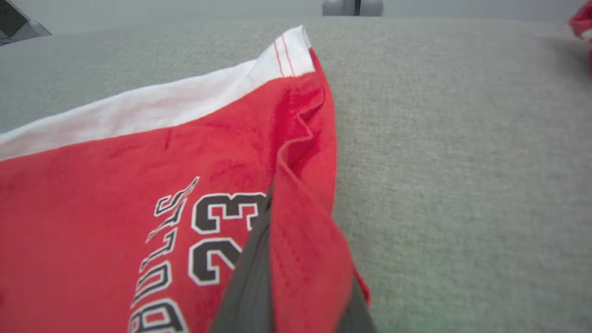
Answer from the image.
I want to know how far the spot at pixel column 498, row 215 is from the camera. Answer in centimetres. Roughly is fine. 9 cm
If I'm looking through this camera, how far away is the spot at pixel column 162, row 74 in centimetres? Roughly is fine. 18 cm
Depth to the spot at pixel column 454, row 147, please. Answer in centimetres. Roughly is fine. 11 cm
